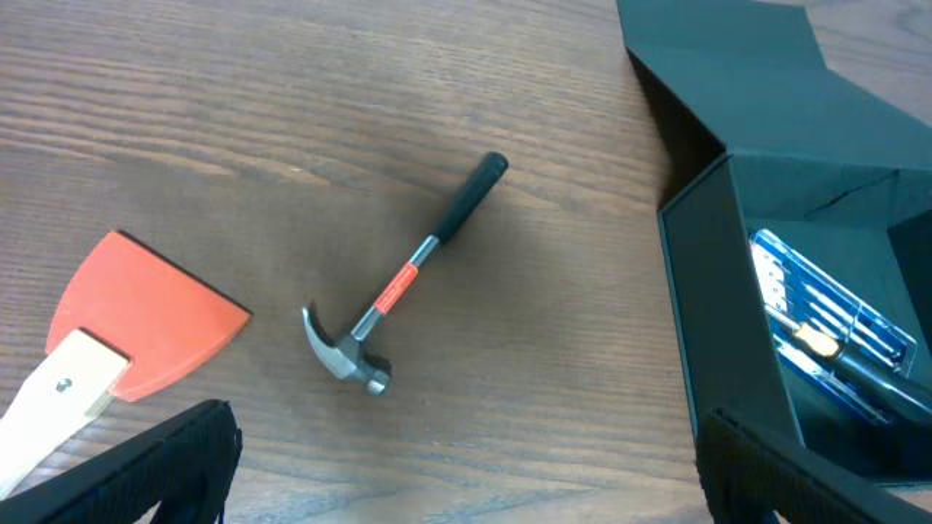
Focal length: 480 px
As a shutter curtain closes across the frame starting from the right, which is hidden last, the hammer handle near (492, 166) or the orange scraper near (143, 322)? the orange scraper
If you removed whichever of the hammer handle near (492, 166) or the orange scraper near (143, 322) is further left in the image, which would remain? the hammer handle
